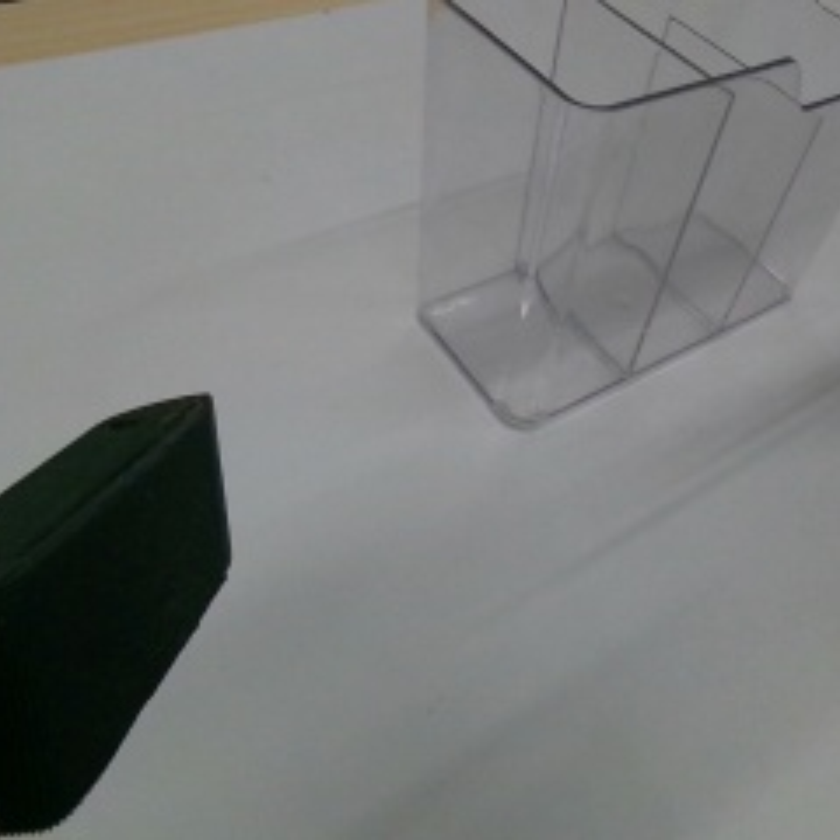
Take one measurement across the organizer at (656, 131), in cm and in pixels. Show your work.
Actual span ≈ 12.8 cm
Edge pixels: (421, 213), (834, 213)
Span in the image = 834 − 421 = 413 px
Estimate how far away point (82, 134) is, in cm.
28.0
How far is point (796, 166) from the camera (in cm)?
20.4
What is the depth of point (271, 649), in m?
0.174
